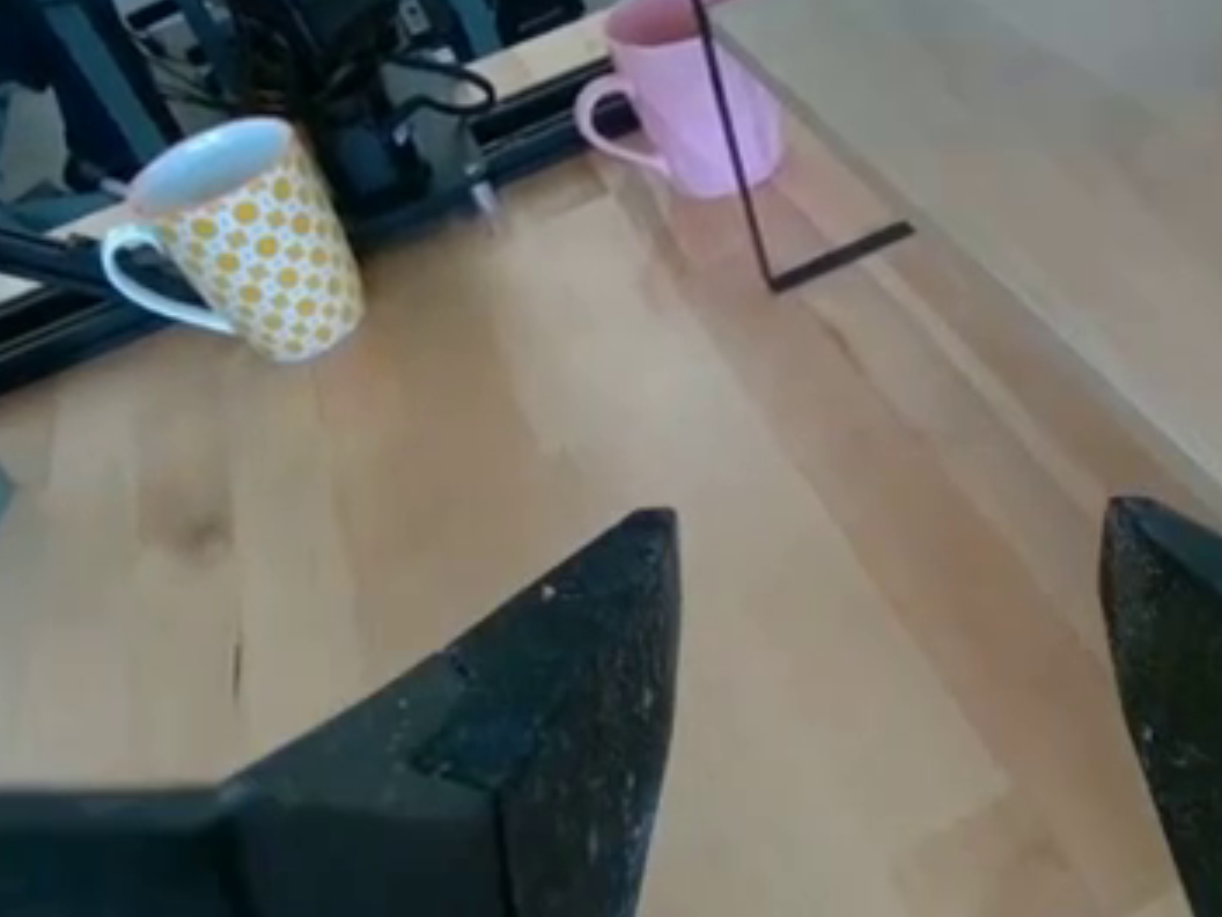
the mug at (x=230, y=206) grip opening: 0.12 metres
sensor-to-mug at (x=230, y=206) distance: 0.54 metres
